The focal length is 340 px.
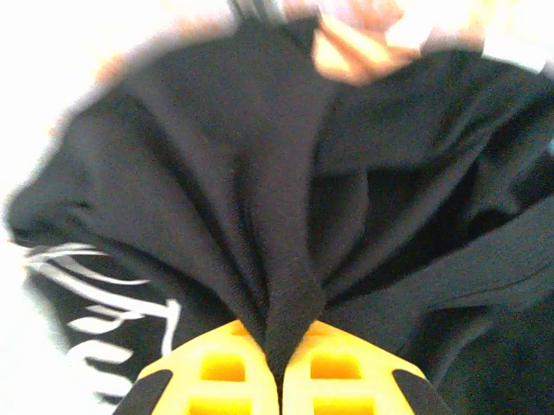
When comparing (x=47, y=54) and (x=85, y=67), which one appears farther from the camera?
(x=85, y=67)

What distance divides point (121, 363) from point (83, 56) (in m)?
0.22

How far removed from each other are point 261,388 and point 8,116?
0.28 meters

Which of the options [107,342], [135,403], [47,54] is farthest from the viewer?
[47,54]

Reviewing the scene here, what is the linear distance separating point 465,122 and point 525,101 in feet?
0.12

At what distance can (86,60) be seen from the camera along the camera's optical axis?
0.26 m

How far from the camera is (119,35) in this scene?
0.26m

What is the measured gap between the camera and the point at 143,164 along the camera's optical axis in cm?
15.2

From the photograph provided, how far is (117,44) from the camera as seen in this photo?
0.27 meters

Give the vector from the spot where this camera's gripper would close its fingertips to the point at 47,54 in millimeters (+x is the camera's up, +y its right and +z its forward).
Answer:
(141, -165, 142)

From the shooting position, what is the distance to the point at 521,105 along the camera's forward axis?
0.19 metres

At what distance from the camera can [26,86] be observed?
239 millimetres

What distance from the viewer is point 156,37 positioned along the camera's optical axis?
0.29m

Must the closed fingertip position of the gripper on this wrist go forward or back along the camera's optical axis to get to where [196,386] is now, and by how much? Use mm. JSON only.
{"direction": "back", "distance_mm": 35}

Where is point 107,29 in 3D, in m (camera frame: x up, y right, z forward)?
(0.133, -0.131, 0.254)

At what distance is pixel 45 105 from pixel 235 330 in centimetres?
26.8

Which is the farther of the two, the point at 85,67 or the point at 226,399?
the point at 85,67

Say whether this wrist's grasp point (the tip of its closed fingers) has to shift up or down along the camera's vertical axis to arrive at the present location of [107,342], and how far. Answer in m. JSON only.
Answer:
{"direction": "down", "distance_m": 0.040}

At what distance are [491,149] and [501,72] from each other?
1.88 inches

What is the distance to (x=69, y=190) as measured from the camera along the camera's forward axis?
0.18 meters

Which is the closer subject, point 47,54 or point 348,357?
point 348,357

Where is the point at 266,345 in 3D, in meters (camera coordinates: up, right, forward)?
(-0.030, -0.003, 0.072)

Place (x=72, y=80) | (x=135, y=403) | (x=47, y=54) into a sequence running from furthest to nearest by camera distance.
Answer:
(x=72, y=80), (x=47, y=54), (x=135, y=403)

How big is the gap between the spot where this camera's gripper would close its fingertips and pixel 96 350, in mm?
143

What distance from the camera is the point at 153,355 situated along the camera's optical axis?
177 mm

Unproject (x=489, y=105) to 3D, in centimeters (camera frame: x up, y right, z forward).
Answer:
(5.8, 12.2, 19.5)

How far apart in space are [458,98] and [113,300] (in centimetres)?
22.9
